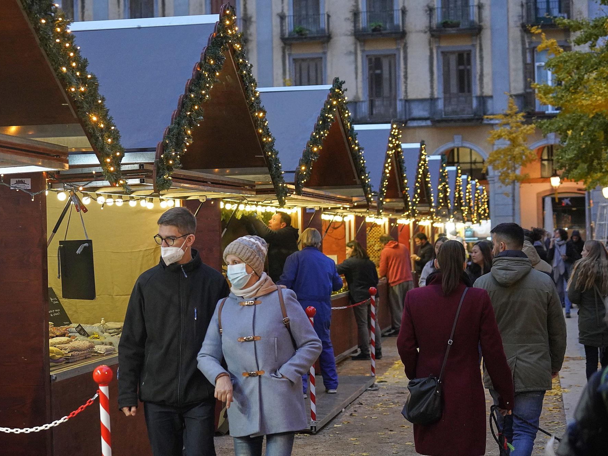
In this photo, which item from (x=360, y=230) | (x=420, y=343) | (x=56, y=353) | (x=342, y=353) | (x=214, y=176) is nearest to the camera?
(x=420, y=343)

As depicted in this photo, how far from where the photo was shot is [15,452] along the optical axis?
5.58 metres

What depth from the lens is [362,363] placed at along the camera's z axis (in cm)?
1271

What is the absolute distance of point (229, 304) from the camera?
14.7ft

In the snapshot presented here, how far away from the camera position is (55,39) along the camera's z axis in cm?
505

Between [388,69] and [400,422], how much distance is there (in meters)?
33.3

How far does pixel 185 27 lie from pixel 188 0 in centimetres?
3473

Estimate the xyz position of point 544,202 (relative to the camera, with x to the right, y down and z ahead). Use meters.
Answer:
(12.39, -1.31, 43.61)

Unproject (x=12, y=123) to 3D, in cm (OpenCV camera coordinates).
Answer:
(-196, -70, 572)

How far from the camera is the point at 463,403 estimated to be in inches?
186

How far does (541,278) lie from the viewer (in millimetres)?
5658

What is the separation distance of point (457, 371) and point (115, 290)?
456 centimetres

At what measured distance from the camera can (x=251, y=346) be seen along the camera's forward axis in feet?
14.2

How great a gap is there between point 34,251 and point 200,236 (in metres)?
2.69

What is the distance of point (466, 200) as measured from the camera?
2862 cm

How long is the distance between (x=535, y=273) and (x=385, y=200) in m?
9.16

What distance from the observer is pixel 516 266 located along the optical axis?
5.59m

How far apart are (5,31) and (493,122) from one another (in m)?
36.9

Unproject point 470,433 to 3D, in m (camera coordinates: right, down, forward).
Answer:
(0.93, 1.15, 4.72)

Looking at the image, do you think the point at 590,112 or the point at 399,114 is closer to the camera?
the point at 590,112

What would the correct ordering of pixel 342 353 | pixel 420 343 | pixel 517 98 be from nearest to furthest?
pixel 420 343, pixel 342 353, pixel 517 98

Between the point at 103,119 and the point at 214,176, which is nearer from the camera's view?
the point at 103,119
